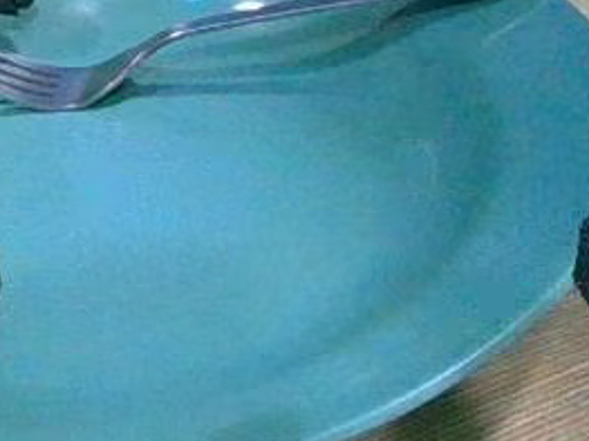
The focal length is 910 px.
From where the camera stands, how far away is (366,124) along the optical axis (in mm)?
230

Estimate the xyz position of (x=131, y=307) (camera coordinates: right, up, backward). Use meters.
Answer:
(-0.034, -0.018, -0.189)

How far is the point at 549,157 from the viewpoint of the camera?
18.9 cm

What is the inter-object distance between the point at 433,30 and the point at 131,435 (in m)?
0.142

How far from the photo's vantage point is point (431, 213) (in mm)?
199

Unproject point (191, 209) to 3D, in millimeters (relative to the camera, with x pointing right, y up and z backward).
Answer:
(-25, 3, -213)

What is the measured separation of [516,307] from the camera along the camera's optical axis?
0.152 metres

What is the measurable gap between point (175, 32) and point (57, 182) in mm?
60

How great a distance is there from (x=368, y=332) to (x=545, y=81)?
0.080 meters

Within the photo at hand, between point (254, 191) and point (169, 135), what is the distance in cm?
3.5

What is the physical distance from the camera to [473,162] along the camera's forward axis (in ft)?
0.668

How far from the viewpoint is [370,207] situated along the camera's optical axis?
0.678 ft

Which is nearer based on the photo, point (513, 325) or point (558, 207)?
point (513, 325)

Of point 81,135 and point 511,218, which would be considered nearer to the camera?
point 511,218

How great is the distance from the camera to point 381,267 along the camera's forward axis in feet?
0.624

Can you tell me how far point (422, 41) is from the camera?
241 millimetres

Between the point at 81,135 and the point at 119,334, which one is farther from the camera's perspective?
the point at 81,135

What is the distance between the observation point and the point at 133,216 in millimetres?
214

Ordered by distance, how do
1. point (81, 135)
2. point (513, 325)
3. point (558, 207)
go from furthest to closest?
point (81, 135)
point (558, 207)
point (513, 325)

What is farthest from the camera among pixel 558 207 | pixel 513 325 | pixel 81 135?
pixel 81 135

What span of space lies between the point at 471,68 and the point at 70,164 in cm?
10.4

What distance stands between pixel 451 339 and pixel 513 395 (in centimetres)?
2.8

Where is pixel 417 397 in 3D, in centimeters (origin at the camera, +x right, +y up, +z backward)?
(1.8, -2.6, -13.8)
